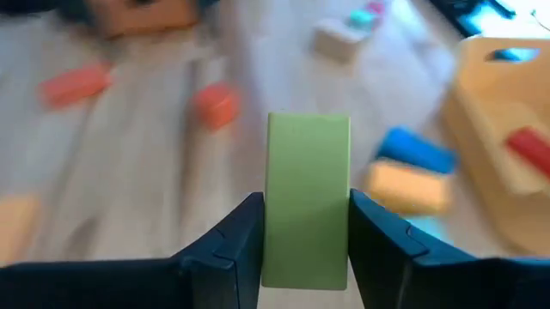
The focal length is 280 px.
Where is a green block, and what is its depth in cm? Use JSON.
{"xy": [308, 137], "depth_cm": 9.5}
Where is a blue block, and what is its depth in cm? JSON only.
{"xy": [406, 148], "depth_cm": 24.6}
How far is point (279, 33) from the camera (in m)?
0.398
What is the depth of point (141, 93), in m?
0.303
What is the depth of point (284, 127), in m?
0.096
